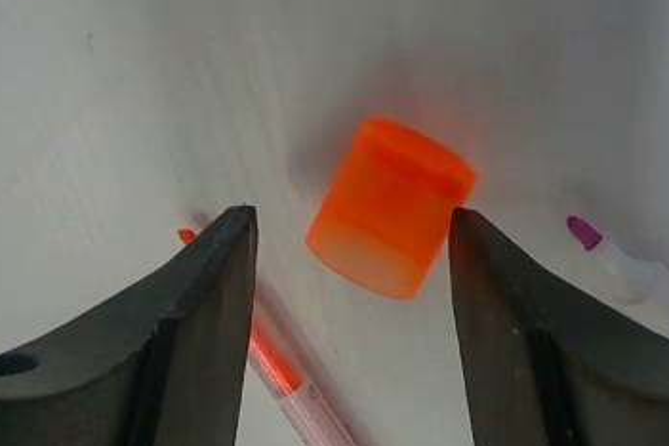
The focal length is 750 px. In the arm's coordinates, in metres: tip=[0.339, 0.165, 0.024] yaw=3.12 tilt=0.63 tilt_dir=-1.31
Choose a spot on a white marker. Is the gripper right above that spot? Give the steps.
White marker: at (639, 283)
Going straight down, the gripper lands at: (357, 216)
Offset right in the image ≈ 0.057 m
Offset up in the image ≈ -0.013 m
Image right, in the arm's axes = (cos(yaw), sin(yaw)) = (cos(3.12), sin(3.12)) = (-1.000, 0.022)
Image up, in the arm's axes = (-sin(yaw), cos(yaw)) = (-0.022, -1.000)
Move = offset right * image right + offset up * image up = 0.057 * (-1.000, 0.022) + (-0.013) * (-0.022, -1.000) = (-0.057, 0.014) m
New position = tip + move = (0.339, 0.165) + (-0.057, 0.014) = (0.282, 0.179) m
Length of the move = sqrt((-0.057)^2 + 0.014^2) = 0.059 m
Lined up (within 0.02 m)? 0.059 >= 0.02, so no
